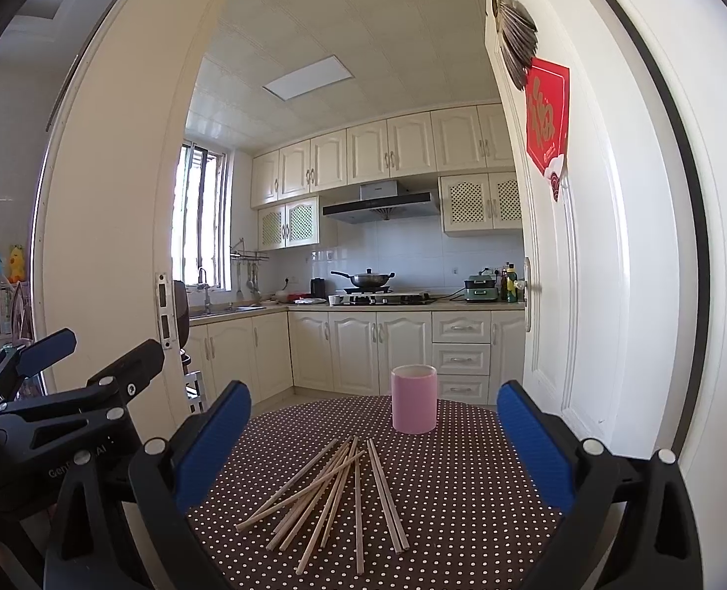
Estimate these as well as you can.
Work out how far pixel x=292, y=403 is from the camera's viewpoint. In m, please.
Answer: 2.19 m
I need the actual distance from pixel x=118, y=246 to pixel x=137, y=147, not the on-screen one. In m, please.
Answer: 0.19 m
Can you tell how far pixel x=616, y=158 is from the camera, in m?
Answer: 0.29 m
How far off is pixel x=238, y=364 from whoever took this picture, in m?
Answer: 1.91 m
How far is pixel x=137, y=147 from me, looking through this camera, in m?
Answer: 0.39 m
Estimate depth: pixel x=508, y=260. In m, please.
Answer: 2.18 m
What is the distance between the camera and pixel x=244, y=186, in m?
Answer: 2.68 m
